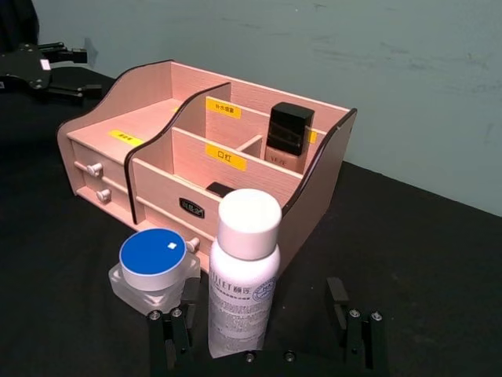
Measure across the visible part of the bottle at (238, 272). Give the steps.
Real span ~ 4.0 cm
Edge pixels: (210, 272), (275, 274)
Span in the image = sqrt((275 - 210)**2 + (274 - 272)**2) = 65 px
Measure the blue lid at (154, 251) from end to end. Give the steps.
Real span ~ 5.3 cm
Edge pixels: (120, 251), (185, 251)
Span in the image = 185 - 120 = 65 px
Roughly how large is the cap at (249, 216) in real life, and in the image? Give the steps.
Real span ~ 4.0 cm
Edge pixels: (247, 259), (251, 189)
Span in the image = sqrt((251 - 247)**2 + (259 - 189)**2) = 70 px
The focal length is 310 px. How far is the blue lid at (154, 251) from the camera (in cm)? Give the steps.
Distance from the camera = focal length * real span / span in the image = 310 * 5.3 / 65 = 25.3 cm
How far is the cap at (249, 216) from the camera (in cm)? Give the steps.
Distance from the camera = focal length * real span / span in the image = 310 * 4.0 / 70 = 17.7 cm
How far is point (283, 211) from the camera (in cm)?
24.6
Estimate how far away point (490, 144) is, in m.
0.414
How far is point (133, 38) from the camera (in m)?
0.697
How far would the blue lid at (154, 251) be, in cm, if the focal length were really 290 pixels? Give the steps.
Distance from the camera = focal length * real span / span in the image = 290 * 5.3 / 65 = 23.6 cm
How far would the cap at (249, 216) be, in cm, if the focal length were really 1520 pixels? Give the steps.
Distance from the camera = focal length * real span / span in the image = 1520 * 4.0 / 70 = 86.9 cm
